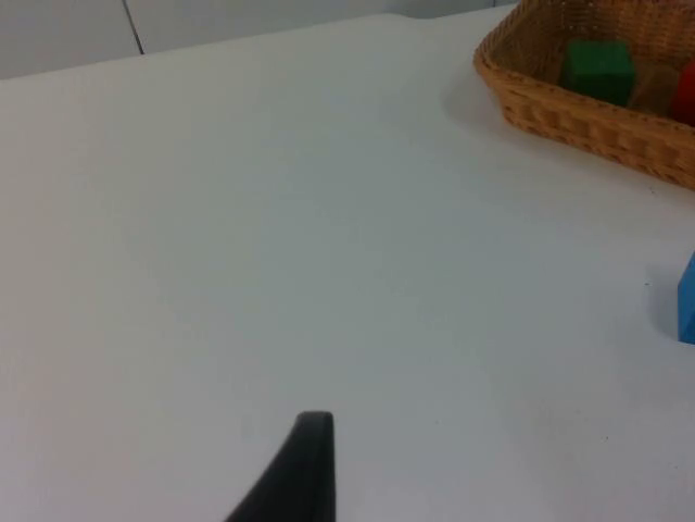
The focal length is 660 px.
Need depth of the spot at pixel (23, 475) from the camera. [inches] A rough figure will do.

About 17 in from the camera.

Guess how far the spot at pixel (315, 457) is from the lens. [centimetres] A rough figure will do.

Estimated at 10 cm.

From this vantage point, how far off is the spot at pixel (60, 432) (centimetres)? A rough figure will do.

The camera is 44 cm from the spot at pixel (60, 432).

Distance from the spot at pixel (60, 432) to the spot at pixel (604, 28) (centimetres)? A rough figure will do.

That's roughly 59 cm.

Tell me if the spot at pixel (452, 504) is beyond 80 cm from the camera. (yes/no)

No.

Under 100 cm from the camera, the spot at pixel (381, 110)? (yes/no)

Yes.

